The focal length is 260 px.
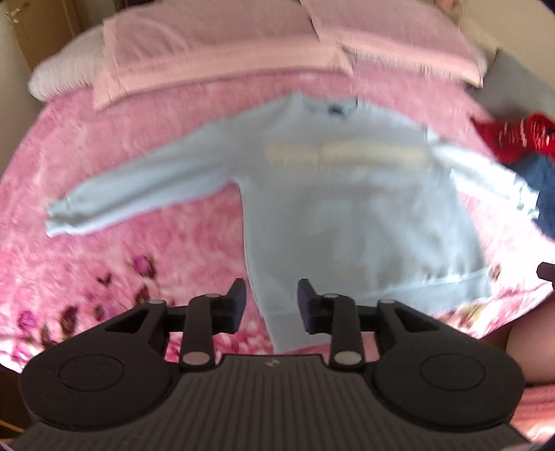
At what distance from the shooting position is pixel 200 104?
575mm

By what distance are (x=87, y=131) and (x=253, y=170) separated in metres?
0.472

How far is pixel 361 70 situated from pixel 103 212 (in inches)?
32.49

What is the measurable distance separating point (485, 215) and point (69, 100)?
122.0cm

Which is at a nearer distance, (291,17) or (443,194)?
(443,194)

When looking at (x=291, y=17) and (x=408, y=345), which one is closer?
(x=408, y=345)

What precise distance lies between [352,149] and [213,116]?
0.322 metres

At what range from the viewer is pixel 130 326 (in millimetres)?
76

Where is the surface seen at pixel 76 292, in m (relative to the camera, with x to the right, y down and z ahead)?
(-0.314, 0.115, 0.317)

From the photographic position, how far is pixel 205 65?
0.576 m

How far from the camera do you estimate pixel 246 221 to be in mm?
401

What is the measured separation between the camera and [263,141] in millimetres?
510

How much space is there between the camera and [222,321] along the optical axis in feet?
0.316

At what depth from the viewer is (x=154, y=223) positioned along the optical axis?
0.398 m

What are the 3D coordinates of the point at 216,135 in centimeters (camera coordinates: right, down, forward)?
(-11.6, -18.0, 51.4)

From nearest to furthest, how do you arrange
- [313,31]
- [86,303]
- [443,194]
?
1. [86,303]
2. [443,194]
3. [313,31]

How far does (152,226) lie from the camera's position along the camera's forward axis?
395 millimetres

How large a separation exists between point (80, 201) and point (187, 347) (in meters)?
0.486

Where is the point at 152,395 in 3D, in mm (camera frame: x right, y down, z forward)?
(-27, 39, 44)

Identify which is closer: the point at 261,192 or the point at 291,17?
the point at 261,192

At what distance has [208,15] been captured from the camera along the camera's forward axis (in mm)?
556

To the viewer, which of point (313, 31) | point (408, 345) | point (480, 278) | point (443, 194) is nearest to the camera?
point (408, 345)

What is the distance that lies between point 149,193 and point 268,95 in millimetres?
385
